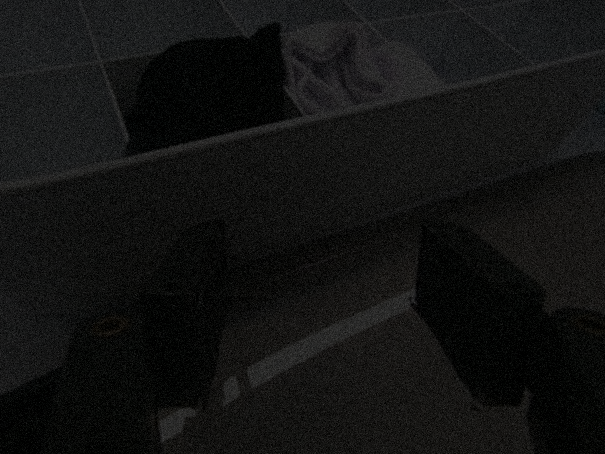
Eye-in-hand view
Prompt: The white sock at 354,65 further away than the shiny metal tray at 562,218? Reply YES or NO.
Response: NO

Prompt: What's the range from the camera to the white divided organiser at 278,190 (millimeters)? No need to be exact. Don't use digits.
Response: one hundred thirty-four millimetres

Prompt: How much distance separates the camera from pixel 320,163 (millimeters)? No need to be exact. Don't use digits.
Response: one hundred thirty-two millimetres

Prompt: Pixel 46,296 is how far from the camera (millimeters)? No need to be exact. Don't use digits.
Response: one hundred twenty-nine millimetres

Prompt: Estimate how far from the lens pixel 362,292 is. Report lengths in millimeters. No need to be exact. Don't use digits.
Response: one hundred seventy-two millimetres

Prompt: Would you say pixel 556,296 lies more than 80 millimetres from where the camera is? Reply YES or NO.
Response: YES

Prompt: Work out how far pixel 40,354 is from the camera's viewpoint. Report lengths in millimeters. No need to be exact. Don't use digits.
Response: one hundred thirty-eight millimetres

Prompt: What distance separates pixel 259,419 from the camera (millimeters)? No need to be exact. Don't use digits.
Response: one hundred thirty-seven millimetres

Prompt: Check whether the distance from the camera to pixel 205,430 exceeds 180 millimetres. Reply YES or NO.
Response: NO

